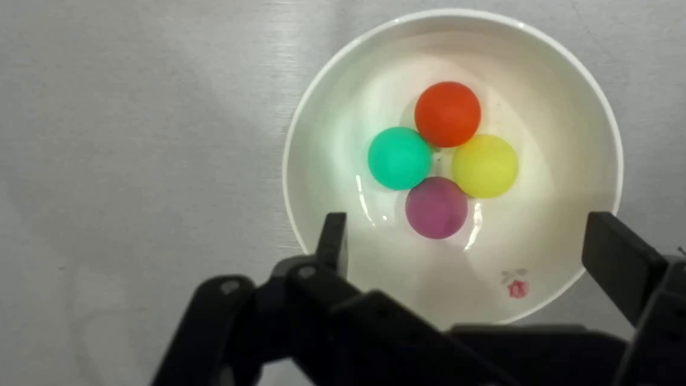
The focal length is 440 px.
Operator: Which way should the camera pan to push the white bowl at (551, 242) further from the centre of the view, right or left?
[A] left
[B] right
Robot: [A] left
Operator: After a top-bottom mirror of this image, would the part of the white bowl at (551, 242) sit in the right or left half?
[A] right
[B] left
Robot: [A] right
